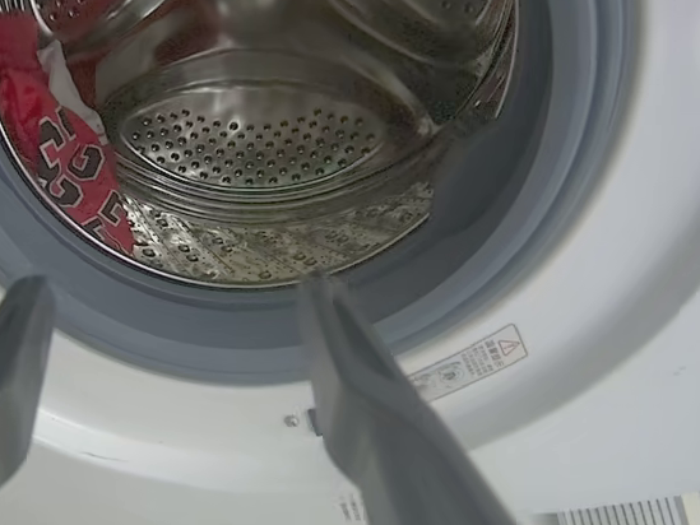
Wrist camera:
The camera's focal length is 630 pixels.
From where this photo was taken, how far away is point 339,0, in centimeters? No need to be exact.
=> 64 cm
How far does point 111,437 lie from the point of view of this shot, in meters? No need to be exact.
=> 0.41 m
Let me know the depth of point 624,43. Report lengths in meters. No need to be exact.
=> 0.30 m
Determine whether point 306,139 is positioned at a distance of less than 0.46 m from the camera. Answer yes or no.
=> no
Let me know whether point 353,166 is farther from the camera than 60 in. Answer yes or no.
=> no
